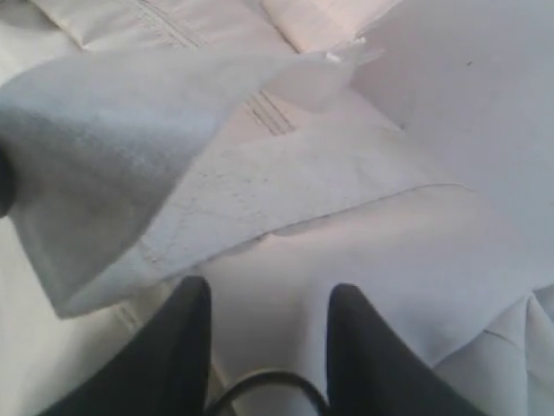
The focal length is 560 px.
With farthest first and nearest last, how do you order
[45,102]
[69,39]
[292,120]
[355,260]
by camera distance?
[69,39] → [292,120] → [355,260] → [45,102]

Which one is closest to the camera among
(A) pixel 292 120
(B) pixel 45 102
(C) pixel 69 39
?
(B) pixel 45 102

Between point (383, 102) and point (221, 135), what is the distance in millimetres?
139

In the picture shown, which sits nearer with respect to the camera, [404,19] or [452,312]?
[452,312]

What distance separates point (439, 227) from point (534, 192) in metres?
0.100

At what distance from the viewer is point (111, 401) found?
0.074 meters

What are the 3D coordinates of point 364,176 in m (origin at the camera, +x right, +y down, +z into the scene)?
(0.029, -0.010, 0.186)

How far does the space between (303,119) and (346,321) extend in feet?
0.369

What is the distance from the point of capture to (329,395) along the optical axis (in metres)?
0.112

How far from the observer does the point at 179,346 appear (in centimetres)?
8.9

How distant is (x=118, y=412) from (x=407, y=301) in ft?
0.343

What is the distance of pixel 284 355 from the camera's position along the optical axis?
13.5 centimetres

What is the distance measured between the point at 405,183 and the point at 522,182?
3.77 inches

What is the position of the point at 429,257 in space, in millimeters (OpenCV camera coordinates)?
(46, 15, 170)

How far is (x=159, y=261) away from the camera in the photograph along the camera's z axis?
0.453ft

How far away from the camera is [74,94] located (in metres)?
0.101

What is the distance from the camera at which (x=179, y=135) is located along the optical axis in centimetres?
9.9

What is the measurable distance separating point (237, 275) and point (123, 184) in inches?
2.00

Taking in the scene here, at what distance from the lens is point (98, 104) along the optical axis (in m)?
0.100

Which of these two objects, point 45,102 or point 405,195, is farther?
point 405,195

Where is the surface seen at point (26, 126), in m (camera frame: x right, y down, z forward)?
(-0.045, -0.015, 0.099)

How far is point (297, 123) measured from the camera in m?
0.196

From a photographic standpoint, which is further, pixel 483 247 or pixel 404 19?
pixel 404 19
